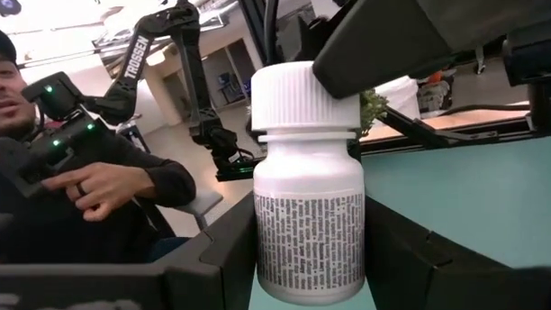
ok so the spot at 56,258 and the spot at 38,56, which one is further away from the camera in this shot the spot at 38,56
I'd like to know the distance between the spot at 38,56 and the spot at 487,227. around 4.867m
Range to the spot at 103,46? around 3.961m
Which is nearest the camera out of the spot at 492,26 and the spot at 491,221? the spot at 492,26
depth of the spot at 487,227 around 0.276m
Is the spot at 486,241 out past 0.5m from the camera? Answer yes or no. no
